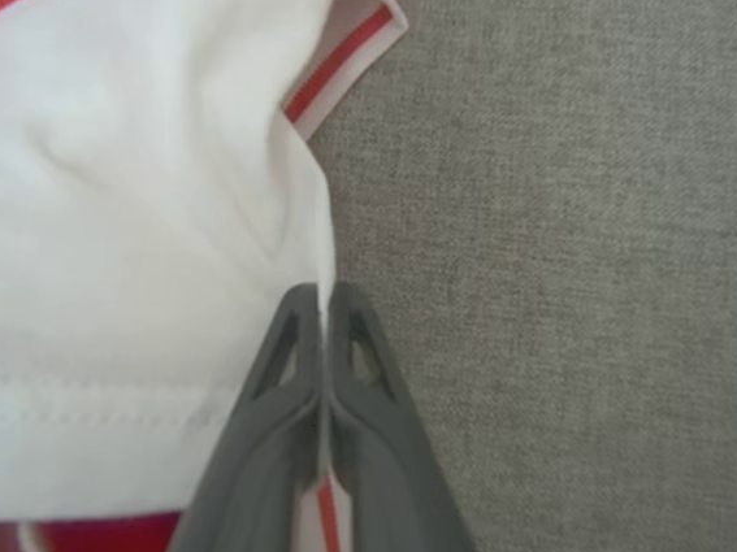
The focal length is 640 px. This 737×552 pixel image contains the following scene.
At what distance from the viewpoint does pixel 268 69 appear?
0.103m

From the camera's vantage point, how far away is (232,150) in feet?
0.338

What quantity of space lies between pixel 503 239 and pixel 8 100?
0.090 metres

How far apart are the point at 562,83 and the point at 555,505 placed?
7.7 centimetres

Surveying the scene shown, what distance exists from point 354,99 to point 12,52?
0.202 ft

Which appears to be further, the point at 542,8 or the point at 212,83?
the point at 542,8

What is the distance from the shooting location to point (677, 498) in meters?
0.114

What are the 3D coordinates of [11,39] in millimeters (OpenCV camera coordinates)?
(-61, -41, 104)

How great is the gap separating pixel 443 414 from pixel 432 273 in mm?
26

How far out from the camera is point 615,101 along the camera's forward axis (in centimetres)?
12.0

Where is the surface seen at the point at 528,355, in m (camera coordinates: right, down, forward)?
(0.029, 0.014, 0.117)

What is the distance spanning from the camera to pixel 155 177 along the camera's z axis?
0.336 ft

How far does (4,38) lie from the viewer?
4.09 inches

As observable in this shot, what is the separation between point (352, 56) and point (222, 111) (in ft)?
0.112

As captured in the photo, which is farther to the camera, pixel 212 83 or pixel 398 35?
pixel 398 35

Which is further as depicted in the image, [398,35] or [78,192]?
[398,35]

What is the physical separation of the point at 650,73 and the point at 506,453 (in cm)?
7.6

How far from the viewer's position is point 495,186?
0.120 m

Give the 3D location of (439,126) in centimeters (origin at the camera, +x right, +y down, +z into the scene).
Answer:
(1.4, -2.9, 12.2)

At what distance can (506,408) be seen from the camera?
117mm

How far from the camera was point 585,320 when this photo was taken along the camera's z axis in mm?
116
